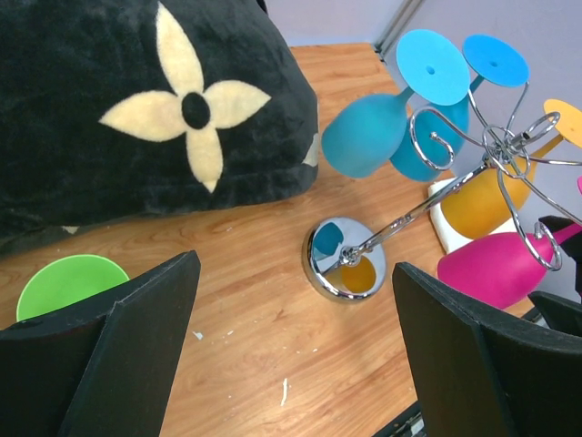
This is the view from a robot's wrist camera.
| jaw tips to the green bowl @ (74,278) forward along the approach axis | 7.9 centimetres |
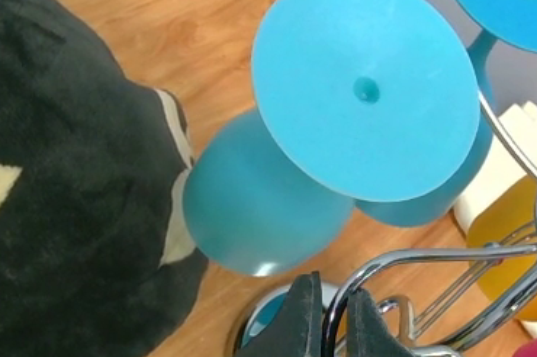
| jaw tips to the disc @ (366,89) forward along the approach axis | 6.4 centimetres |
